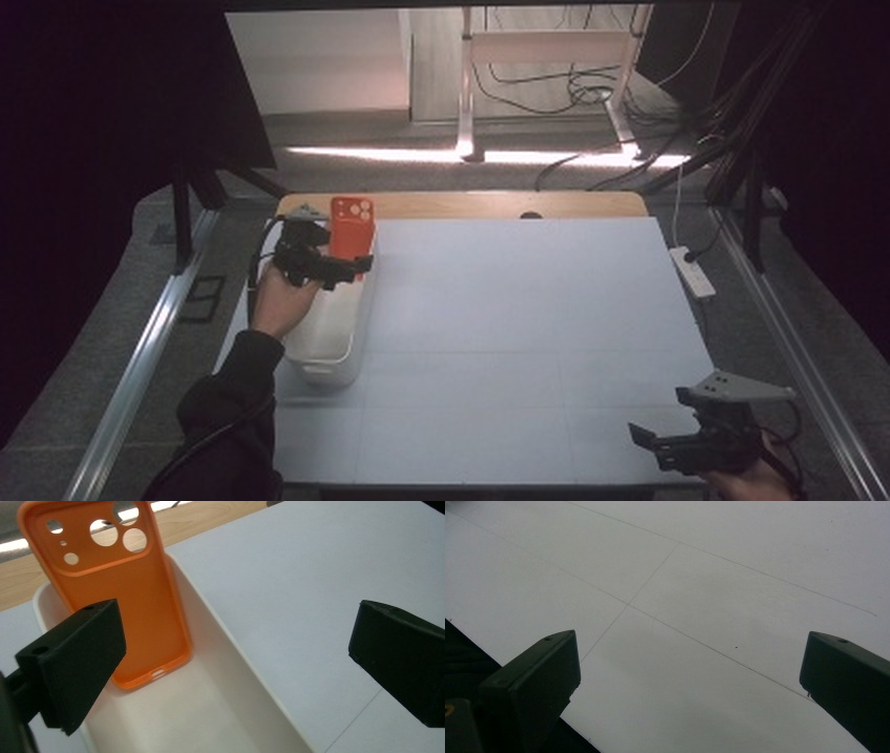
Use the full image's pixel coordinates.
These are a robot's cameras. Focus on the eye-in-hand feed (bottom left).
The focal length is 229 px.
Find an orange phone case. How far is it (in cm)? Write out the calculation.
Pixel: (117, 590)
Opposite edges: (66, 604), (163, 550)
Size in pixels = √((163 − 66)² + (604 − 550)²) = 111 px
True size ≈ 7.5 cm
Distance from the camera = focal length × true size / size in pixels = 229 × 7.5 / 111 = 15.5 cm
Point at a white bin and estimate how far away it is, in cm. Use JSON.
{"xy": [220, 659], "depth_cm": 17.4}
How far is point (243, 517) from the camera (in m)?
0.363
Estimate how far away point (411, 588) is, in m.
0.326
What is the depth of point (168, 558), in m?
0.176
